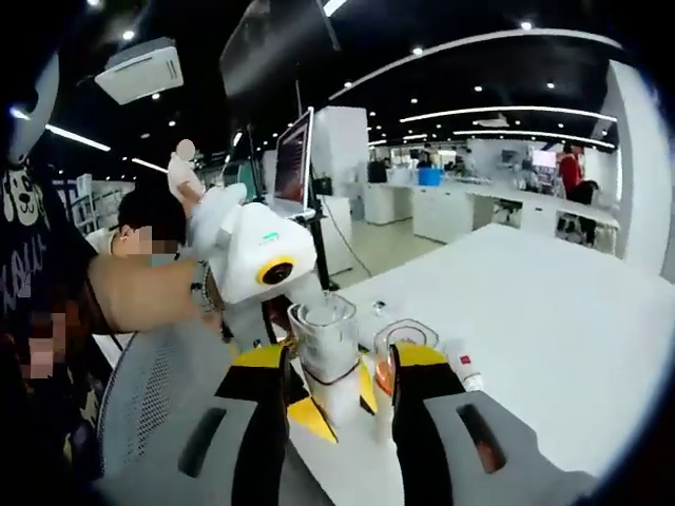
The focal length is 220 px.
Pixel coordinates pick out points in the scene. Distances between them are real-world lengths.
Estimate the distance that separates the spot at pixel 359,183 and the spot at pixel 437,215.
72.5 inches

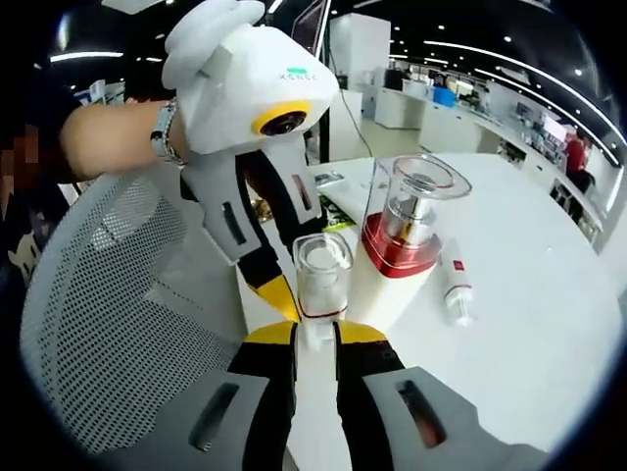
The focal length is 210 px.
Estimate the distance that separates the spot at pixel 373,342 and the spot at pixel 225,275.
8.1 inches

